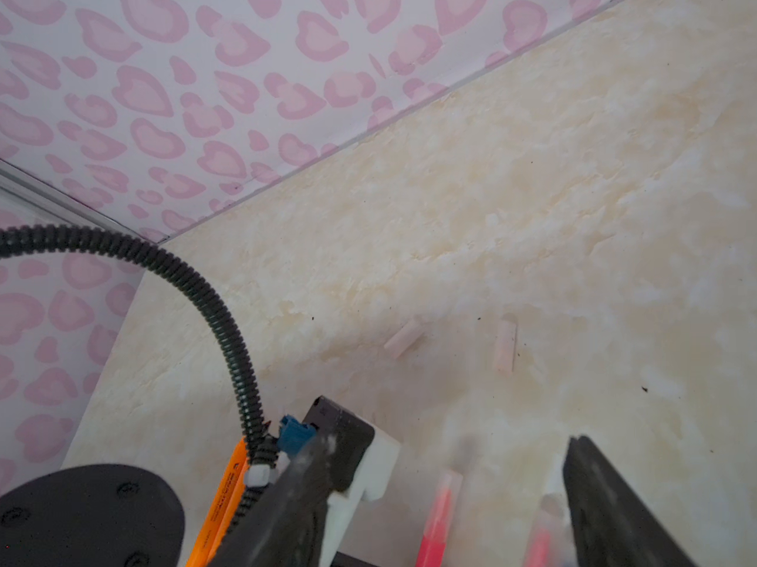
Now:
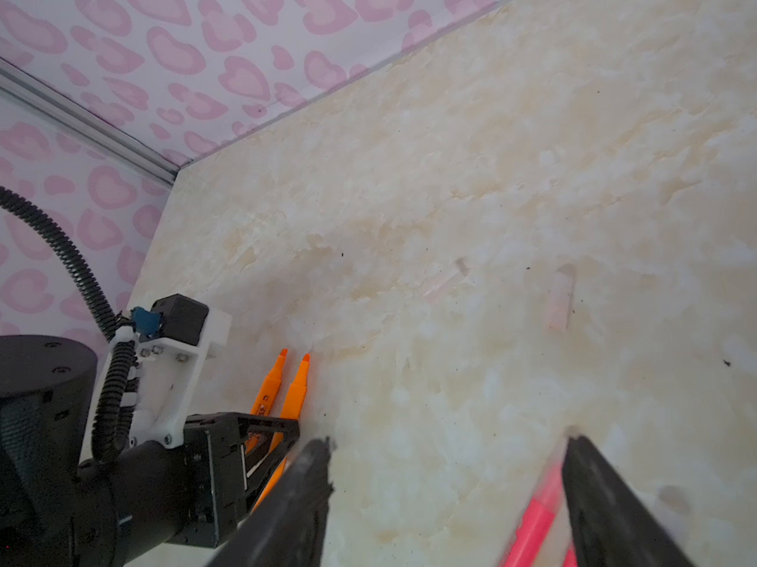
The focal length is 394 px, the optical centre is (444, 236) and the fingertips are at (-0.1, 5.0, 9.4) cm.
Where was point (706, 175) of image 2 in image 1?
[619, 228]
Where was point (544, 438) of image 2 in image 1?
[497, 476]
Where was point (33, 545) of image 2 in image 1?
out of view
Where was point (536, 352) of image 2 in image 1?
[487, 395]
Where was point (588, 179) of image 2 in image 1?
[526, 236]
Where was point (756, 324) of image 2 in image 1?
[665, 353]
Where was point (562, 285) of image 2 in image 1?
[507, 331]
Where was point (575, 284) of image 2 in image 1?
[518, 330]
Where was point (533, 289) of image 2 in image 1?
[483, 337]
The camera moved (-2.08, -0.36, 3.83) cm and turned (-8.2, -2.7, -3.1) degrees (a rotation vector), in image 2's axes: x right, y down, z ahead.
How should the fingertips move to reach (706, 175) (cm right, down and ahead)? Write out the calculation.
Match in image 1: (619, 228)
Lens distortion: small
Corrected for the turn = (619, 228) rotated by (8.2, 2.7, 3.1) degrees = (646, 181)
Disparity in x = 646 - 706 = -60 px
Pixels from centre = 646 - 444 = 202 px
Depth = (focal length · move right - pixels from centre · move ahead) / disparity = (394 · (-2.08) - 202 · 3.83) / (-60) = (-819.52 - 773.66) / (-60) = -1593.18 / (-60) = 26.6 cm
Right of the camera ≈ 17.8 cm
Down from the camera ≈ -3.9 cm
From the fingertips = (right, down, depth) - fingertips = (17.8, -3.9, 26.6) - (-0.1, 5.0, 9.4) = (17.9, -8.9, 17.2) cm
Would closing now pinch that exact spot? no
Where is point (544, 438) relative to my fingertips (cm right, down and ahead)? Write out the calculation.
Match in image 1: (497, 476)
Lens distortion: small
Corrected for the turn = (497, 476) rotated by (8.2, 2.7, 3.1) degrees = (501, 408)
Disparity in x = 501 - 544 = -43 px
Pixels from centre = 501 - 444 = 57 px
Depth = (focal length · move right - pixels from centre · move ahead) / disparity = (394 · (-2.08) - 57 · 3.83) / (-43) = (-819.52 - 218.31) / (-43) = -1037.83 / (-43) = 24.1 cm
Right of the camera ≈ 6.2 cm
Down from the camera ≈ 11.6 cm
From the fingertips = (right, down, depth) - fingertips = (6.2, 11.6, 24.1) - (-0.1, 5.0, 9.4) = (6.3, 6.6, 14.7) cm
Would closing now pinch that exact spot? no
